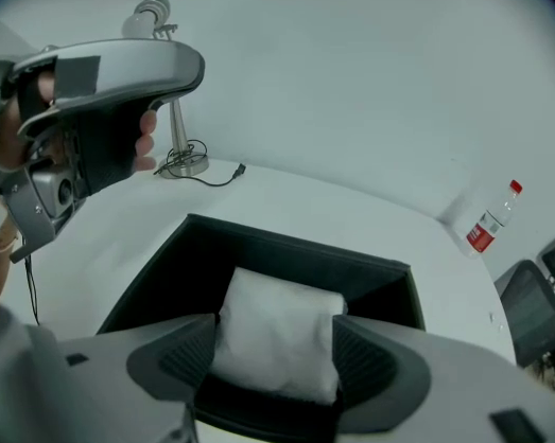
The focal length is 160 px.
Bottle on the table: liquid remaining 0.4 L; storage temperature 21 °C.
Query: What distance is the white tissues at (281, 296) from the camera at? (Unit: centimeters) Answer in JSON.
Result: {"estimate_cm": 9.8}
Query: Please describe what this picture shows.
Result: A gripper's jaws are positioned around a soft-looking white package in a black open container on a white table, with a hand holding another gripper-like device, a lamp and a bottle with a red cap also in view.
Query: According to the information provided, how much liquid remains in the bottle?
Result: 0.4 L
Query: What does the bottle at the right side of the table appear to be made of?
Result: It appears to be made of clear plastic.
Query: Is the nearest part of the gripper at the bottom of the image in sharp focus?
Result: No, the nearest parts of the gripper at the bottom of the image appear blurred.
